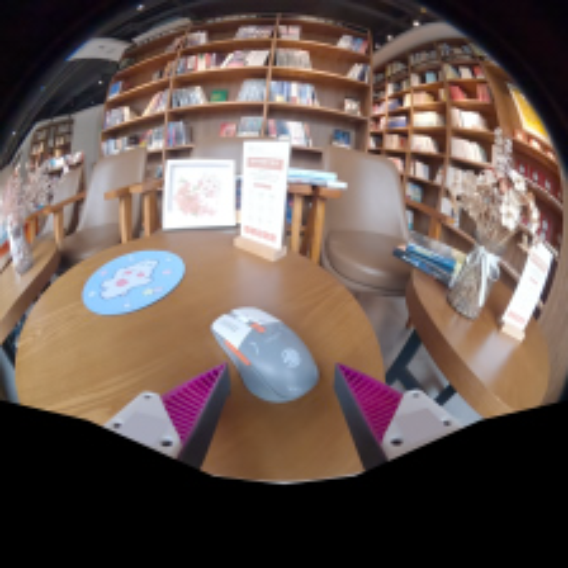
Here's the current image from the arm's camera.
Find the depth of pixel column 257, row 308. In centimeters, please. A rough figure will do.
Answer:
about 29 cm
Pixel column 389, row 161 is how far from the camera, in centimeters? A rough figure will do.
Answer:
about 95 cm
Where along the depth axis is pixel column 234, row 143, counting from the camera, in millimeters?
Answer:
about 886 mm
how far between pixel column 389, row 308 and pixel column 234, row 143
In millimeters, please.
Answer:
about 1302 mm
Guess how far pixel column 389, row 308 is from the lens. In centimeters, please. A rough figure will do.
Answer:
about 131 cm
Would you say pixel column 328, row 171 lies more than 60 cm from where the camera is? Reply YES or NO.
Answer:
YES
